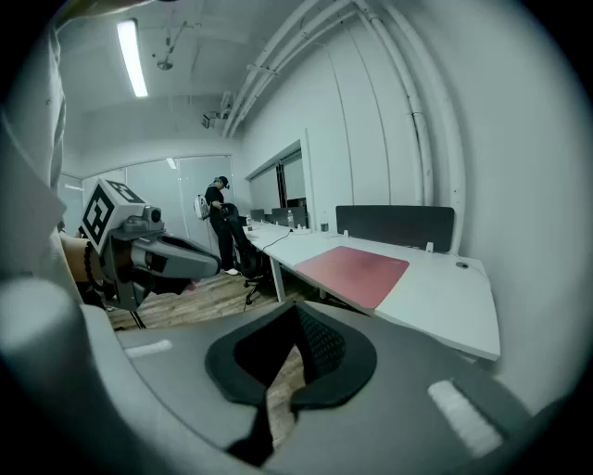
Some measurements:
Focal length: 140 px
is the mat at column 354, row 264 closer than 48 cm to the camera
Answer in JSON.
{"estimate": false}
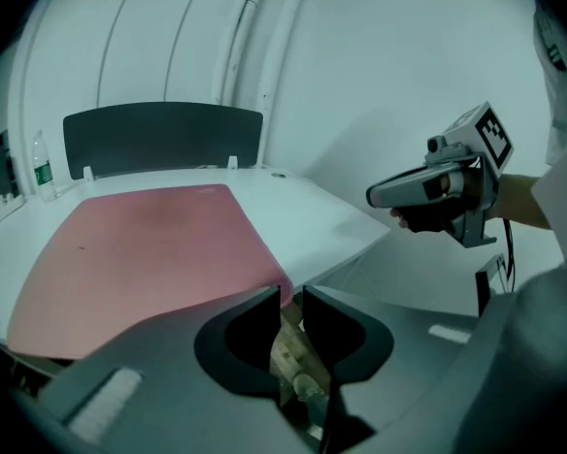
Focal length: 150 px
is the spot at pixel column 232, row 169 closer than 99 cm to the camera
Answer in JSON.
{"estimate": true}
